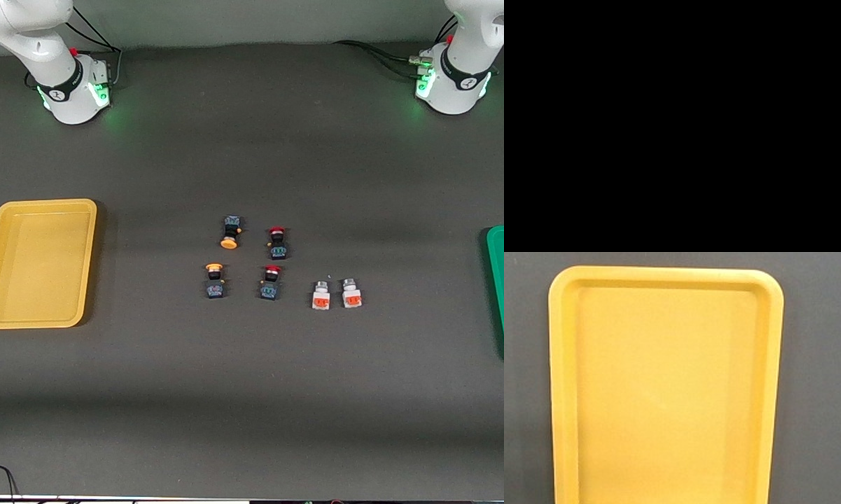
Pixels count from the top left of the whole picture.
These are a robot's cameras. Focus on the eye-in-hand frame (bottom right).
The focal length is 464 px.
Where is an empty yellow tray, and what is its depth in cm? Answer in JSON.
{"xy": [568, 406], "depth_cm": 55.7}
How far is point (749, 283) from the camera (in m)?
0.519
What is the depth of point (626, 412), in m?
0.576
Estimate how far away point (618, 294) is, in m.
0.545
